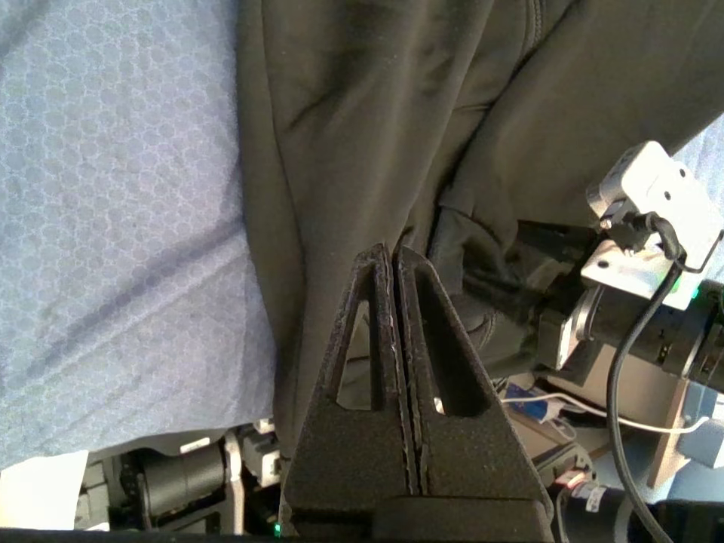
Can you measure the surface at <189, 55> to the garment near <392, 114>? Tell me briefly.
I get 9.6 cm.
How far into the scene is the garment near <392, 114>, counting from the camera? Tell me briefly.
About 24.0 cm from the camera.
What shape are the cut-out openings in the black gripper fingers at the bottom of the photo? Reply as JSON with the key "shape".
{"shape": "long and tapered, roughly triangular"}
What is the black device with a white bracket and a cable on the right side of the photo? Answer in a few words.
another robot arm
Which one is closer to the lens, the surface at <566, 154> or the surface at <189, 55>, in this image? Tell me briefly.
I'd say the surface at <189, 55>.
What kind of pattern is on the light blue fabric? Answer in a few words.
small rounded, honeycomb-like cells
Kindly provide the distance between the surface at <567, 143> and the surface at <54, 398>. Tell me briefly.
Just about 39.4 cm.
